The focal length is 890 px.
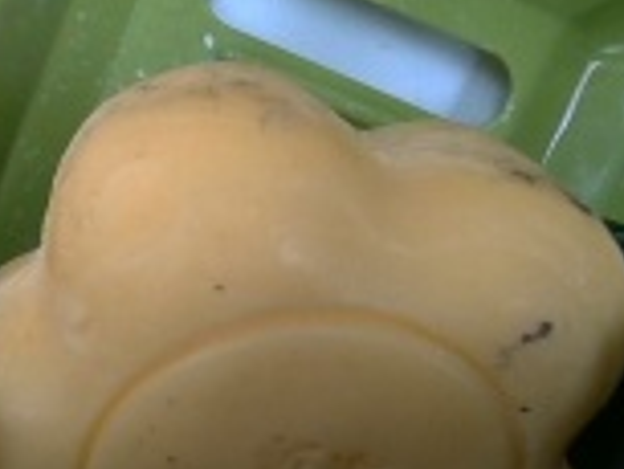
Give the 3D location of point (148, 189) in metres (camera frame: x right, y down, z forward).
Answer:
(-0.012, -0.003, 0.062)

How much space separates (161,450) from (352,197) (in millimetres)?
23

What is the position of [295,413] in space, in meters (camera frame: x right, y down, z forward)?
(-0.001, 0.013, 0.064)

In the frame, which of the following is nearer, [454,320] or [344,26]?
[454,320]

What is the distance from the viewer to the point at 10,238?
4.17 inches

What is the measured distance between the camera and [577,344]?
7.1cm

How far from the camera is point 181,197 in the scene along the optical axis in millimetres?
61

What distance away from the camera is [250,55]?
0.392ft

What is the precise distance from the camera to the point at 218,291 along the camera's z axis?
0.061m

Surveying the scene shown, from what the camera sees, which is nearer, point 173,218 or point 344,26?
point 173,218

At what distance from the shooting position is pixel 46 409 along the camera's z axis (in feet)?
0.208

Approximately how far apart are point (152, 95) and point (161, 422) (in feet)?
0.083

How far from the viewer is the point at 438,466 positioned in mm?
67

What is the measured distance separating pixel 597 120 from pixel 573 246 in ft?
0.173

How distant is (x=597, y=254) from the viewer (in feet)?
0.243

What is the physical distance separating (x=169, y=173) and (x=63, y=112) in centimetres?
5.7

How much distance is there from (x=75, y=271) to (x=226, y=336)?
0.040 ft

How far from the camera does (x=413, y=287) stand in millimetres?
65

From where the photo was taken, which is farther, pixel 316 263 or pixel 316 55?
pixel 316 55

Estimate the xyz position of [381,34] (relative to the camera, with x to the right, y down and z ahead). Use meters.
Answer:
(0.009, -0.026, 0.121)
